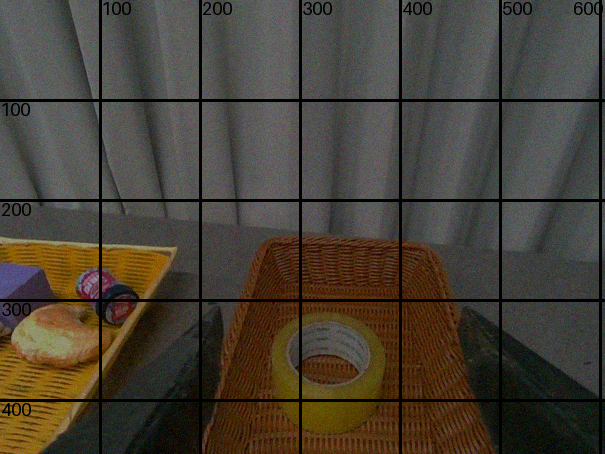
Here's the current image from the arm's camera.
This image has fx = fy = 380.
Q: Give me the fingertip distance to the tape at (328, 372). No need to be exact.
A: about 13 inches
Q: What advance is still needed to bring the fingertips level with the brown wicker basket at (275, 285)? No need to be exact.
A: about 13 inches
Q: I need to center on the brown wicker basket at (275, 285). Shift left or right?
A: left
